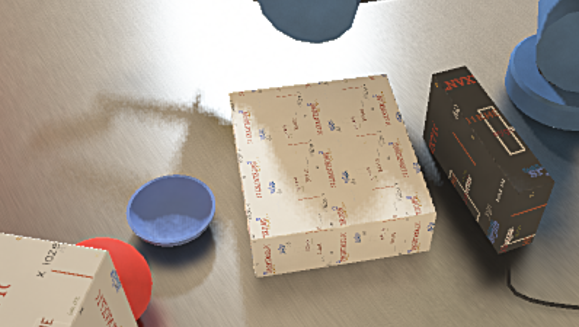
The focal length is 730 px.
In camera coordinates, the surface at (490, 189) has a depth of 66.6 cm.
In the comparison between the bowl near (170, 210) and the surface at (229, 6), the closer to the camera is the bowl near (170, 210).
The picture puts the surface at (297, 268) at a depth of 67.8 cm.
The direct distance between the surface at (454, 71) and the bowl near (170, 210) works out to 31.3 cm.
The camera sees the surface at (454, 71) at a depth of 72.6 cm.
